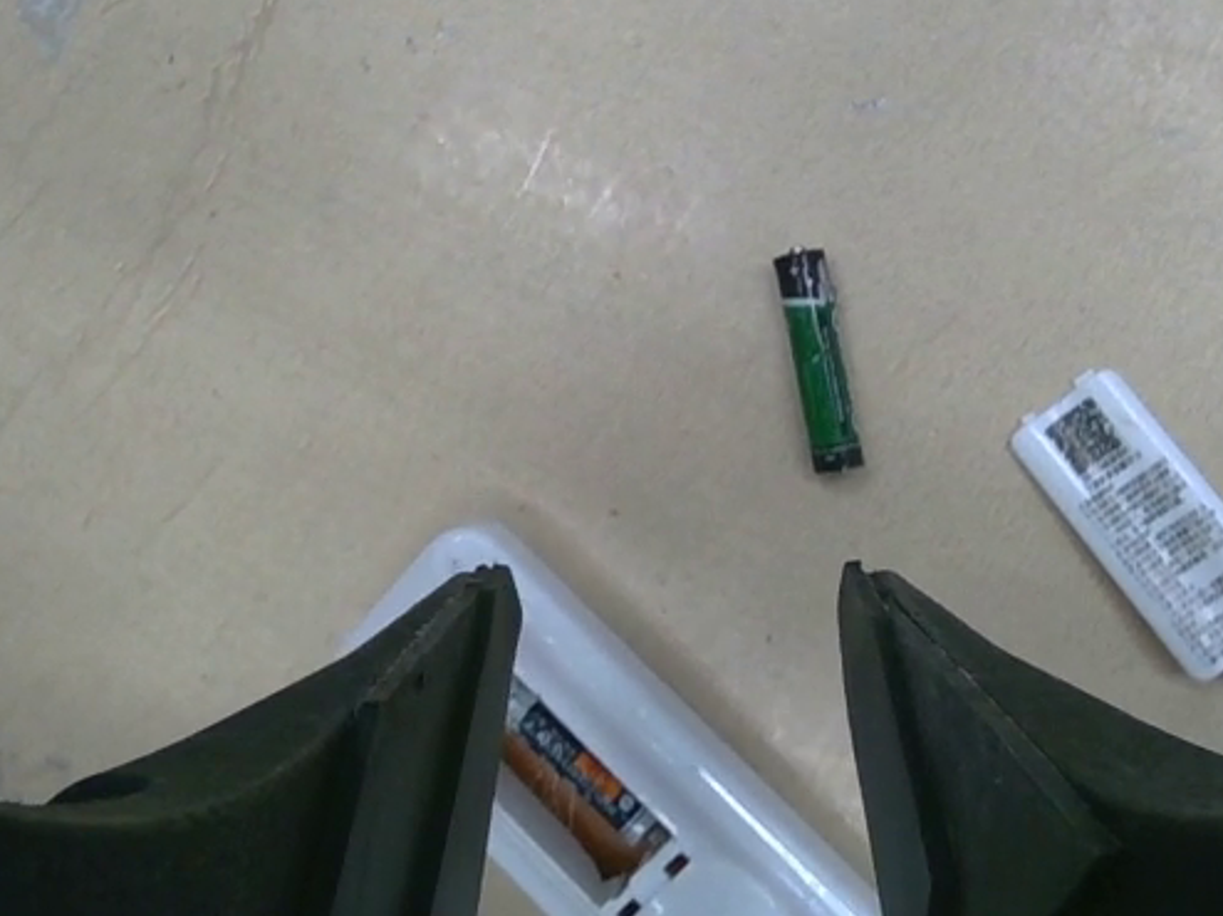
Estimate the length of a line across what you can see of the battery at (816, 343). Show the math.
Actual span ≈ 4.3 cm
Opposite edges: (798, 248), (841, 472)
Span in the image = √((841 − 798)² + (472 − 248)²) = 228 px
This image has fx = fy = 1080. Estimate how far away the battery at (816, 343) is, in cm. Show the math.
Depth = focal length × actual span / span in the image = 1080 × 4.3 / 228 = 20.4 cm
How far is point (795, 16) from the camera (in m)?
0.212
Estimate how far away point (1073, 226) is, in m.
0.203
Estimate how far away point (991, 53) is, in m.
0.205
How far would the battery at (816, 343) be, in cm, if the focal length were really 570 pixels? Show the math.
Depth = focal length × actual span / span in the image = 570 × 4.3 / 228 = 10.8 cm
